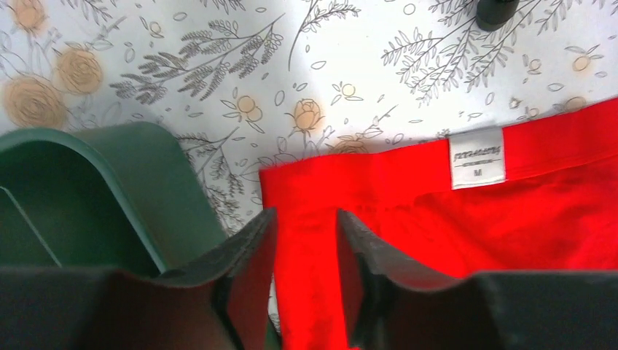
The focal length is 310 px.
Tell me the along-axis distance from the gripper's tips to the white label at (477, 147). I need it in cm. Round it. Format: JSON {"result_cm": 6}
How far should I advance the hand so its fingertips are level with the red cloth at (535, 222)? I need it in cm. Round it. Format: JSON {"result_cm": 3}
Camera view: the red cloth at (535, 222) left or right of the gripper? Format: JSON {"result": "right"}
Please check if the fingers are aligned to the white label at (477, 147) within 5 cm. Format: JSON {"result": false}
